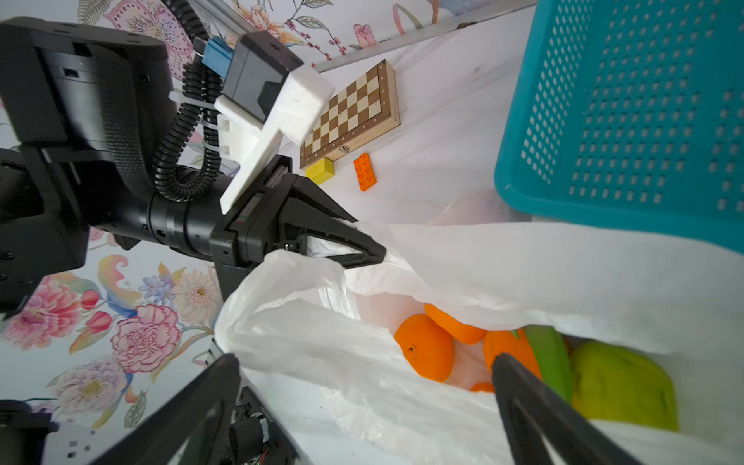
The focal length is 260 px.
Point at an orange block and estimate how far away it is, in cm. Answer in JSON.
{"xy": [365, 171], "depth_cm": 47.4}
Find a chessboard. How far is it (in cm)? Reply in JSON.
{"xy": [349, 116], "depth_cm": 50.5}
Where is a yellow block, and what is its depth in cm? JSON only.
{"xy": [319, 171], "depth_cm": 53.1}
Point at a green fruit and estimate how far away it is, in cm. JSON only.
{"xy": [619, 382], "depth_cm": 20.8}
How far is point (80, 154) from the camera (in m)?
0.15
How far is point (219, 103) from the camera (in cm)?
12.9
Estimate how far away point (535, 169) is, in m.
0.26
